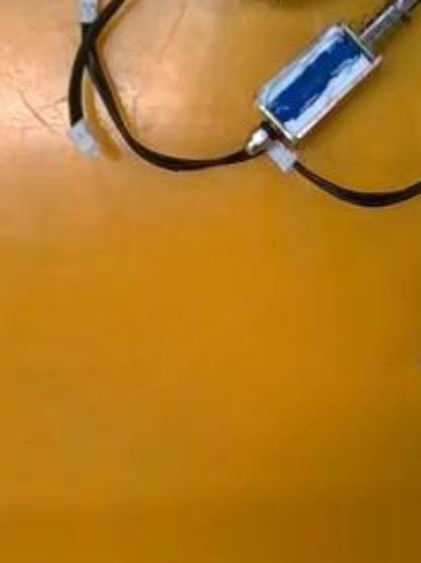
Question: Quick one: depth of the surface at 349,406?
Answer: approximately 22.1 cm

Question: Find the distance between the surface at 41,13 and the camera.
Answer: approximately 20.9 cm

Question: What distance is the surface at 341,497 from the camera at?
Answer: approximately 22.6 cm

Question: Guess how far the surface at 393,391 is from the lens.
Answer: approximately 22.0 cm

Question: I need to know if the surface at 179,454 is closer than 13 cm to the camera. (Y/N)
Answer: N

Question: Now find how far the surface at 399,250 is from the surface at 349,406.
Answer: approximately 4.6 cm

